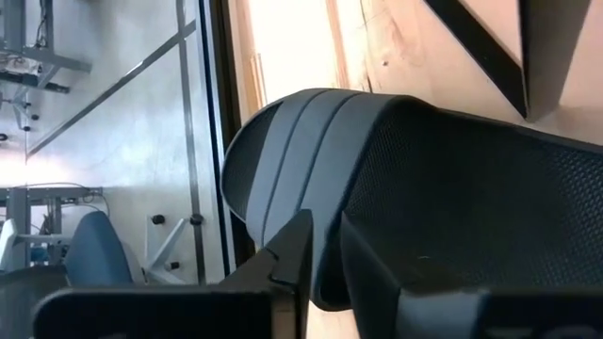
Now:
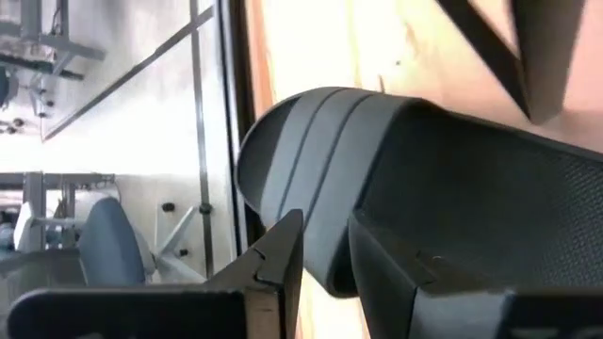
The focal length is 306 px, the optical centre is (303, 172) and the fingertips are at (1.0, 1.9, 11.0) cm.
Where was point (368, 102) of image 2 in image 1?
[353, 101]
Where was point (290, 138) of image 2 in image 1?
[274, 143]
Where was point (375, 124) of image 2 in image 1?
[360, 124]
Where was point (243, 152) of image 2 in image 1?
[228, 160]
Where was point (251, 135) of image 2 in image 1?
[235, 142]
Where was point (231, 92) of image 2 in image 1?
[215, 100]
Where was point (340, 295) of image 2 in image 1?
[327, 306]
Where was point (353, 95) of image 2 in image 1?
[338, 96]
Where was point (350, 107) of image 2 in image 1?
[334, 108]
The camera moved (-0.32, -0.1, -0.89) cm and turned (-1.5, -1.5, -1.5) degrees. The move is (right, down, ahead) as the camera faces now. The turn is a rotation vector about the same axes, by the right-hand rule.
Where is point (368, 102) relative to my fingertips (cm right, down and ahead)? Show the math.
In image 1: (353, 101)
Lens distortion: small
Corrected for the turn = (353, 101) rotated by (1.5, 1.5, 1.5) degrees = (364, 94)
Parallax in y = 94 - 102 = -8 px, too small to triangulate
Depth ≈ 13.5 cm
Right of the camera = (x - centre x) * depth / focal length = (368 - 303) * 13.5 / 306 = 2.9 cm
Down from the camera = (y - centre y) * depth / focal length = (102 - 172) * 13.5 / 306 = -3.1 cm
From the fingertips = (right, down, depth) - fingertips = (2.9, -3.1, 13.5) - (1.0, 1.9, 11.0) = (1.9, -5.0, 2.5) cm
Between the fingers? no
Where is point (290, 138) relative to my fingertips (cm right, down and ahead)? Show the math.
In image 1: (274, 143)
Lens distortion: small
Corrected for the turn = (274, 143) rotated by (1.5, 1.5, 1.5) degrees = (283, 134)
Parallax in x = 283 - 290 = -7 px, too small to triangulate
Depth ≈ 16.3 cm
Right of the camera = (x - centre x) * depth / focal length = (290 - 303) * 16.3 / 306 = -0.7 cm
Down from the camera = (y - centre y) * depth / focal length = (138 - 172) * 16.3 / 306 = -1.8 cm
From the fingertips = (right, down, depth) - fingertips = (-0.7, -1.8, 16.3) - (1.0, 1.9, 11.0) = (-1.7, -3.7, 5.3) cm
Between the fingers? no
